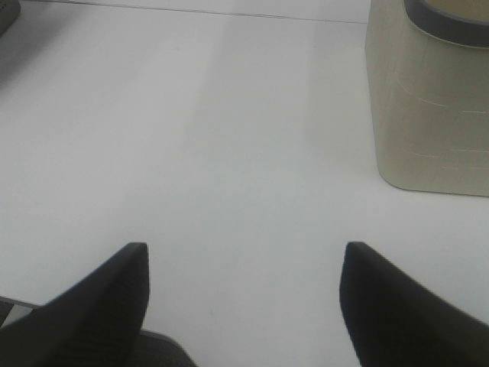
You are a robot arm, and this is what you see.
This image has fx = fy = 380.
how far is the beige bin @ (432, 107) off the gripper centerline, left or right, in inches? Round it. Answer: Right: 7 in
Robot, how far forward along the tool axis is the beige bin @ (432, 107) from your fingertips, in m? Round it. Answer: 0.22 m
